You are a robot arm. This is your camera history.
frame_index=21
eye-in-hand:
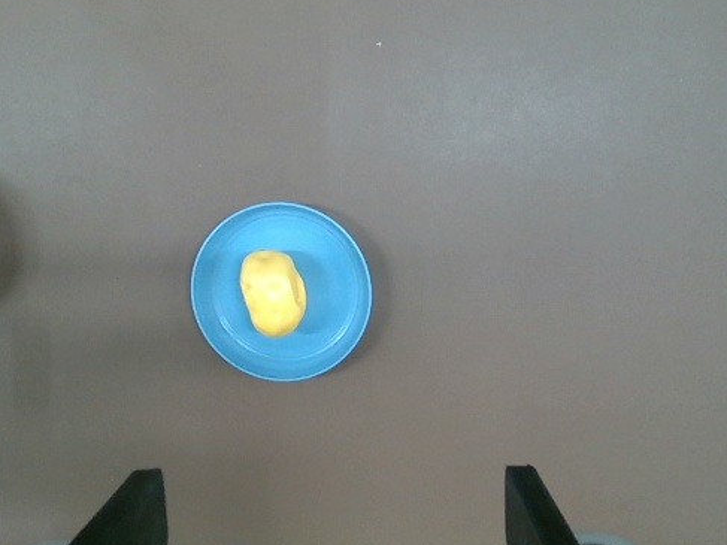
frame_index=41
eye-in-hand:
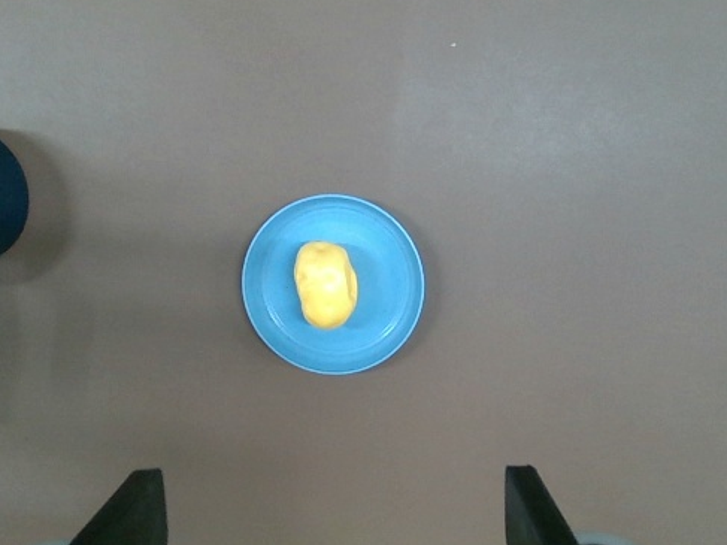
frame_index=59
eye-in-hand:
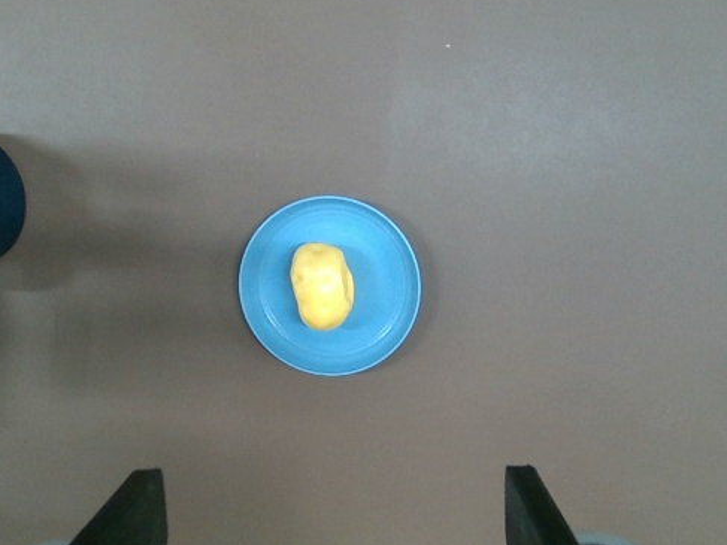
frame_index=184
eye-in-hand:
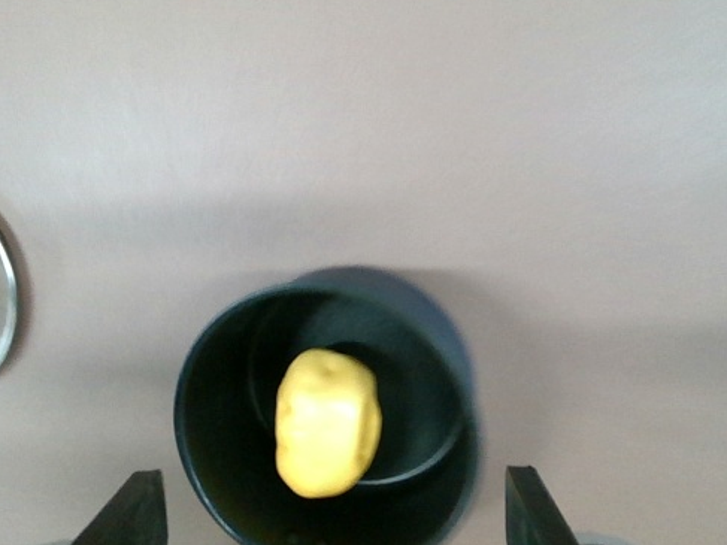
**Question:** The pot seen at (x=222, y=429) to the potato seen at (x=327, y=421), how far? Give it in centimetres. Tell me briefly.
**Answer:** About 7.8 cm.

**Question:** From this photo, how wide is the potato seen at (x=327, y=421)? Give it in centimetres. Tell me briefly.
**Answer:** Roughly 6.6 cm.

